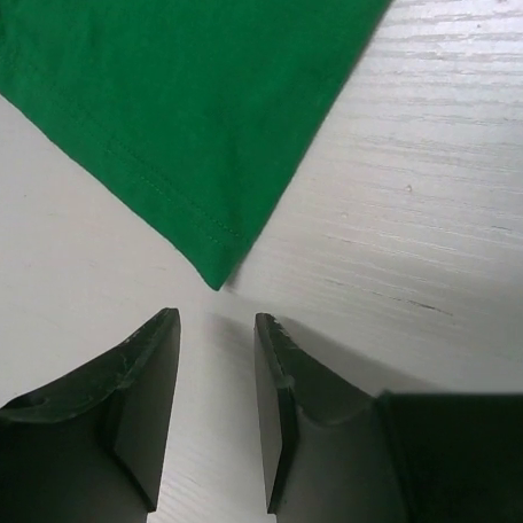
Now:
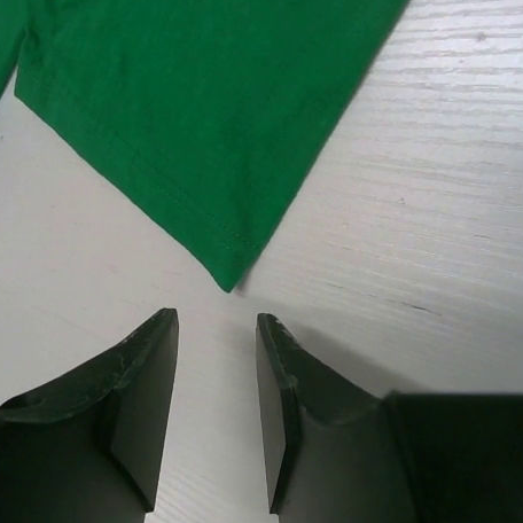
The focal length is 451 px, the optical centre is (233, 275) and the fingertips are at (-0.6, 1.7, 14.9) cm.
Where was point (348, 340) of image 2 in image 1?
[348, 340]
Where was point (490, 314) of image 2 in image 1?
[506, 314]
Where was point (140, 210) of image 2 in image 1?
[118, 199]
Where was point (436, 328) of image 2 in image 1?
[445, 328]
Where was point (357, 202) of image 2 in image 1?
[358, 189]
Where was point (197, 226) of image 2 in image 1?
[182, 217]
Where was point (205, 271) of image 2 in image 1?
[191, 266]
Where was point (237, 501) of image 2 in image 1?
[231, 507]
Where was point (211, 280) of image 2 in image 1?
[198, 275]
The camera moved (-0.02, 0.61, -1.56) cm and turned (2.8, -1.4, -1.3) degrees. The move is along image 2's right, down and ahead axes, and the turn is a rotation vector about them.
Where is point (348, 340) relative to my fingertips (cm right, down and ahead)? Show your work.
Match in image 1: (348, 340)
Lens distortion: small
Corrected for the turn = (348, 340) rotated by (-2.8, 1.4, 1.3) degrees = (359, 366)
Disparity in y = 366 - 340 = 26 px
Pixels from centre = 366 - 275 = 91 px
Depth = (focal length · move down - pixels from centre · move ahead) / disparity = (451 · 0.61 - 91 · (-1.56)) / 26 = (275.11 - (-141.96)) / 26 = 417.07 / 26 = 16.0 cm
Right of the camera = (x - centre x) · depth / focal length = (348 - 233) · 16.0 / 451 = 4.1 cm
Down from the camera = (y - centre y) · depth / focal length = (340 - 275) · 16.0 / 451 = 2.3 cm
From the fingertips = (right, down, depth) - fingertips = (4.1, 2.3, 16.0) - (-0.6, 1.7, 14.9) = (4.7, 0.6, 1.1) cm
Between the fingers? maybe
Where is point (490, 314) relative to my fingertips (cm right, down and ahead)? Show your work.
Match in image 1: (506, 314)
Lens distortion: small
Corrected for the turn = (506, 314) rotated by (-2.8, 1.4, 1.3) degrees = (522, 344)
Disparity in x = 522 - 490 = 32 px
Pixels from centre = 522 - 233 = 289 px
Depth = (focal length · move right - pixels from centre · move ahead) / disparity = (451 · (-0.02) - 289 · (-1.56)) / 32 = (-9.02 - (-450.84)) / 32 = 441.82 / 32 = 13.8 cm
Right of the camera = (x - centre x) · depth / focal length = (490 - 233) · 13.8 / 451 = 7.9 cm
Down from the camera = (y - centre y) · depth / focal length = (314 - 275) · 13.8 / 451 = 1.2 cm
From the fingertips = (right, down, depth) - fingertips = (7.9, 1.2, 13.8) - (-0.6, 1.7, 14.9) = (8.5, -0.5, -1.1) cm
Between the fingers? no
